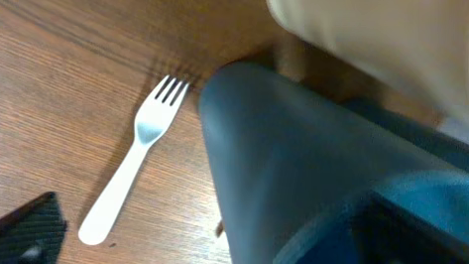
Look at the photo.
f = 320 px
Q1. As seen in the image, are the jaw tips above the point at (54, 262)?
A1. Yes.

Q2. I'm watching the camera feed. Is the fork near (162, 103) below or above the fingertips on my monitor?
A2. In the camera image, the fork near (162, 103) is above the fingertips.

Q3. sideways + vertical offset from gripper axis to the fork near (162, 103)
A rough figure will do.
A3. Shift 3 centimetres to the left and 4 centimetres down.

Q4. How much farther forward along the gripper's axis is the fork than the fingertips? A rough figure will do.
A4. I'd say 14 centimetres.

